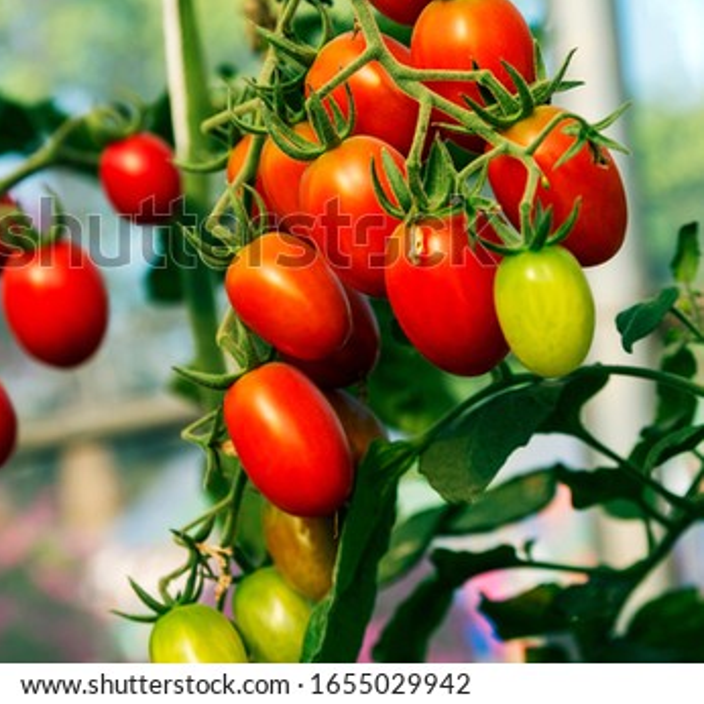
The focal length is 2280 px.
The physical length of the elongated plum tomato near [446, 294] comes to roughly 0.04 m.
From the image, the width of the red tomato near [566, 186] is estimated at 0.03 m.
